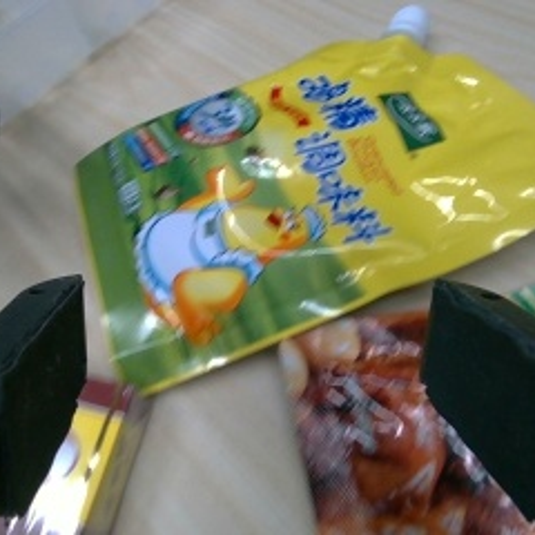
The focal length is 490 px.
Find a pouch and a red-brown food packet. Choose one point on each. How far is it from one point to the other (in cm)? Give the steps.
Pouch: pixel (326, 188), depth: about 20.4 cm
Red-brown food packet: pixel (371, 446), depth: about 15.8 cm
Offset across the image: about 9.3 cm
Depth offset = 20.4 - 15.8 = 4.6 cm
Straight-line distance = sqrt(offset across the image^2 + depth offset^2) = sqrt(9.3^2 + 4.6^2) = 10.4 cm
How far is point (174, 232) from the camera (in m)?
0.204
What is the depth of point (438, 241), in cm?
18.3
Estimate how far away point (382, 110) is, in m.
0.215
